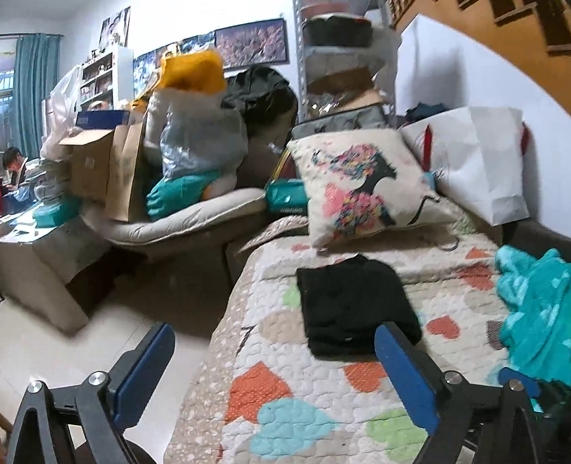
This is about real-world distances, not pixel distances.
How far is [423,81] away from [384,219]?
140.9cm

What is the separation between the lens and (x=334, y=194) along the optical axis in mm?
597

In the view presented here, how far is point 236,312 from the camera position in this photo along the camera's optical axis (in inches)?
18.06

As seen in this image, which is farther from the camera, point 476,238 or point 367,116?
point 367,116

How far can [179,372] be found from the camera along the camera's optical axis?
0.67 meters

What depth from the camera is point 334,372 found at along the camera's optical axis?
30.5 centimetres

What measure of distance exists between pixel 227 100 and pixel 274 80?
297mm

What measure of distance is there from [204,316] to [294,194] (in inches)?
22.97

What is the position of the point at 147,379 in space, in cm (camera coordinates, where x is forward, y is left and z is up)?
(7.5, 5.3, -5.6)

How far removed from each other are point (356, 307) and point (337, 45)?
3.399 ft

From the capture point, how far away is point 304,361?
1.065 ft

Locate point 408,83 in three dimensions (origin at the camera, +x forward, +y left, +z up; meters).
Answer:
(1.536, -0.932, 1.137)

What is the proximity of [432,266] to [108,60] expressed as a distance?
3.27m

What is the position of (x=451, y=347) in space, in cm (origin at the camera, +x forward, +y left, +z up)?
(31.3, -26.8, -17.7)

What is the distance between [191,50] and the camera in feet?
6.67

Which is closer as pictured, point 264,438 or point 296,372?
point 264,438

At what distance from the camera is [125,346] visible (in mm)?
748

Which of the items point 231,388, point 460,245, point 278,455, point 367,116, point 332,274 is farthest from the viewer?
point 367,116

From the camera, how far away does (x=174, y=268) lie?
1257mm

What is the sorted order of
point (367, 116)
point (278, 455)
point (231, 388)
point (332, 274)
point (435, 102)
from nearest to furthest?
1. point (278, 455)
2. point (231, 388)
3. point (332, 274)
4. point (367, 116)
5. point (435, 102)

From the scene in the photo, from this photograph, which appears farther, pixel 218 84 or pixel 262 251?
pixel 218 84

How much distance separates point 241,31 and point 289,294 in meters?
2.59

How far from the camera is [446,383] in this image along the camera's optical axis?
62mm
